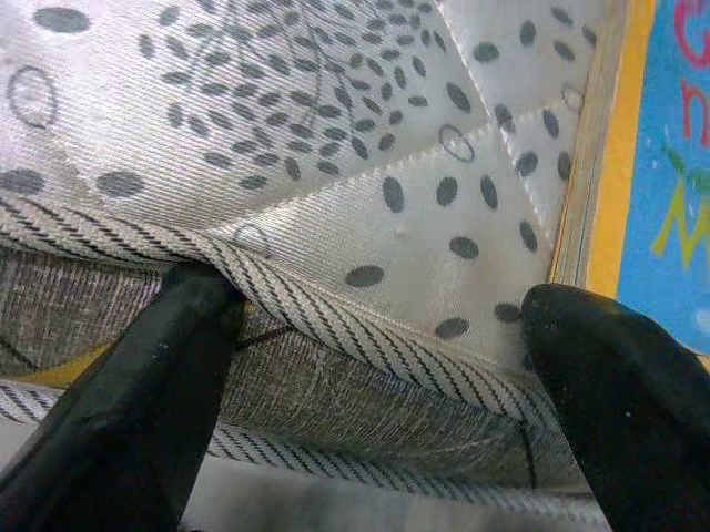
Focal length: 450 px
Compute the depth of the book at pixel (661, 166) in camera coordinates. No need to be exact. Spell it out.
Thirteen centimetres
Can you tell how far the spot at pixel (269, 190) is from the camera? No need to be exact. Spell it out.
Nine centimetres
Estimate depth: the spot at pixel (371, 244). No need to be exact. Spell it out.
Ten centimetres
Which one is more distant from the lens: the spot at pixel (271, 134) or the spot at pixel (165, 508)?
The spot at pixel (271, 134)
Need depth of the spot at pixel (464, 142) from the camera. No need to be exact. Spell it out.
Twelve centimetres
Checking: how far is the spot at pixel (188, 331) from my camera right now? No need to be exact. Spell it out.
Seven centimetres
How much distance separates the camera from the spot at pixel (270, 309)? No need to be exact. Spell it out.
Nine centimetres
